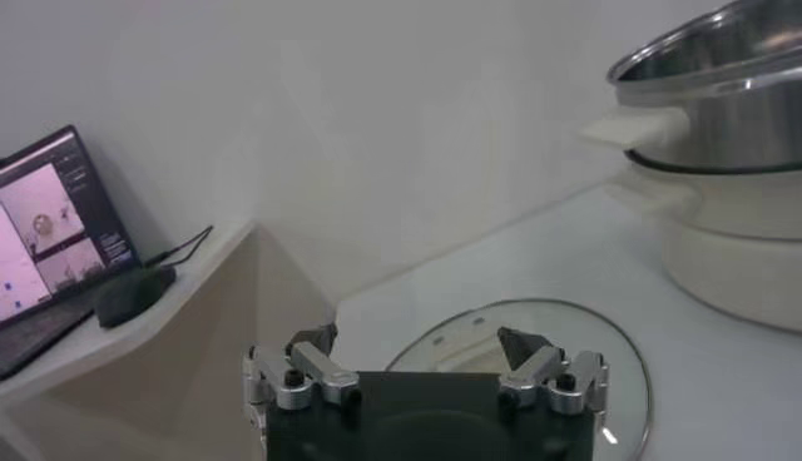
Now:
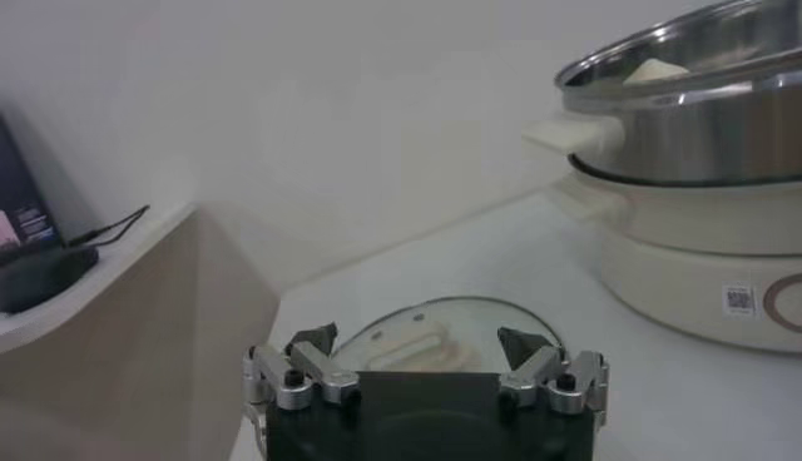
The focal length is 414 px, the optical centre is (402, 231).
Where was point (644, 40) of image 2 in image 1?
[700, 27]
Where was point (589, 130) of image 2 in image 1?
[650, 123]
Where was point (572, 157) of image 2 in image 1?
[630, 152]
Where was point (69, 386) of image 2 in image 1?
[148, 397]
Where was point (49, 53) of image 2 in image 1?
[125, 92]
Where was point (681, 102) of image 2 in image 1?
[748, 87]
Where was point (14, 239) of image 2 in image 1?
[99, 263]
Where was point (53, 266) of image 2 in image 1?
[140, 284]
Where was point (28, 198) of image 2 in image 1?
[109, 224]
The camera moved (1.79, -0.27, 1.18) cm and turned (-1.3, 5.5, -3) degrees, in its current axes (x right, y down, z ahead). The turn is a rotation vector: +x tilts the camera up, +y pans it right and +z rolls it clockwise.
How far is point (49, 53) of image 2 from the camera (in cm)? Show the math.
Match in image 1: (125, 92)
Lens distortion: small
With the camera's turn undone = (125, 92) rotated by (1.3, -5.5, 3) degrees = (69, 54)
Shift in x = 69 - 49 = 20 px
Pixels from centre = 69 - 402 = -333 px
Depth = (focal length * move right - pixels from centre * move ahead) / shift = (414 * 1.79 - (-333) * 1.18) / 20 = (741.06 - (-392.94)) / 20 = 1134 / 20 = 56.7 cm
